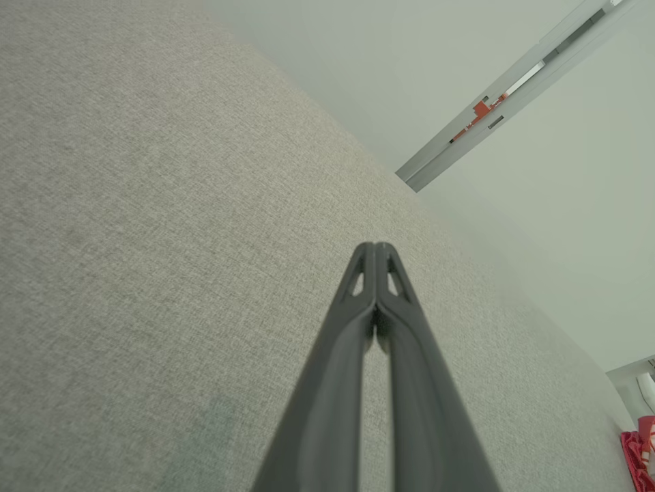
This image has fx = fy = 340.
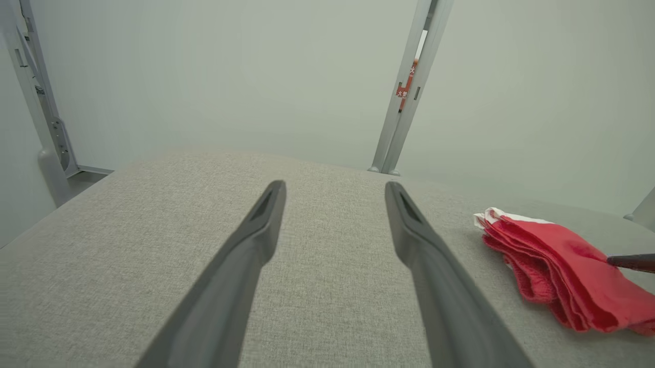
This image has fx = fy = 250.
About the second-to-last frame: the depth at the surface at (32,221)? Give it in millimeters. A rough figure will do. roughly 156 mm
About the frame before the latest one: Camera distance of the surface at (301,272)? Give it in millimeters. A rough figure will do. roughly 227 mm
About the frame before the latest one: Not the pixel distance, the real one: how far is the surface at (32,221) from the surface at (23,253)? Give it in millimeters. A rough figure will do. roughly 16 mm
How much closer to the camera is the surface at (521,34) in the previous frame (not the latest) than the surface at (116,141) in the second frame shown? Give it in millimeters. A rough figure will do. 229 mm
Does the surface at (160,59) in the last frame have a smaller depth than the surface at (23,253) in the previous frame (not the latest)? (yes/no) no
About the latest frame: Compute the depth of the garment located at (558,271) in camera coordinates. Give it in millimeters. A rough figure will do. roughly 229 mm
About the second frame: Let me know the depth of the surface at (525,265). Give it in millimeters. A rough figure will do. roughly 254 mm
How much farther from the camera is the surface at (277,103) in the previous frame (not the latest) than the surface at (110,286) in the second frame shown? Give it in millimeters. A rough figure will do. 138 mm
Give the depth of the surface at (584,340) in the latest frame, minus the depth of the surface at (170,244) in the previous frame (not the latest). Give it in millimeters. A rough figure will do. 37 mm
